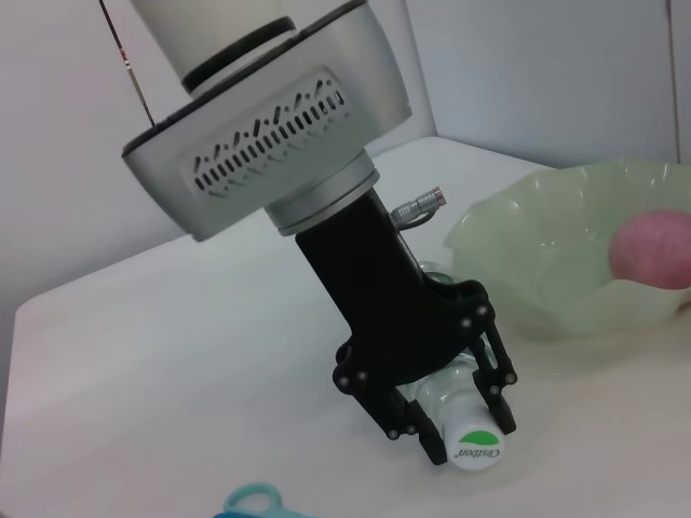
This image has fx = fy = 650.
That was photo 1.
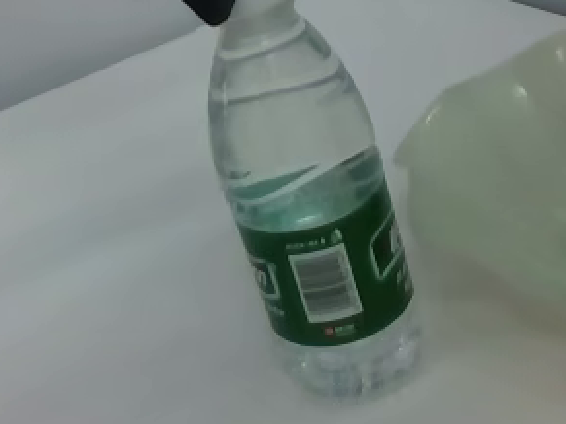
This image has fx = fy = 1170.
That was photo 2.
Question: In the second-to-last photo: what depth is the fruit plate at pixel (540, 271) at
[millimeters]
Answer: 533 mm

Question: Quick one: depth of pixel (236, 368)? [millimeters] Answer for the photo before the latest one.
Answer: 538 mm

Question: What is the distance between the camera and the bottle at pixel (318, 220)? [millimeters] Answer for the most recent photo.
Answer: 446 mm

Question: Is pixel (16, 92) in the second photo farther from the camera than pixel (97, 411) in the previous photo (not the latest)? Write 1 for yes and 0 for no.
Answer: 1

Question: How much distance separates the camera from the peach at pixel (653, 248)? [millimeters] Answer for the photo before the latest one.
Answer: 435 mm

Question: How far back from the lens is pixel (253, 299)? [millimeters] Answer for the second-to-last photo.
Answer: 640 mm

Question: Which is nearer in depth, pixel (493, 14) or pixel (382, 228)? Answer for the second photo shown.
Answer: pixel (382, 228)

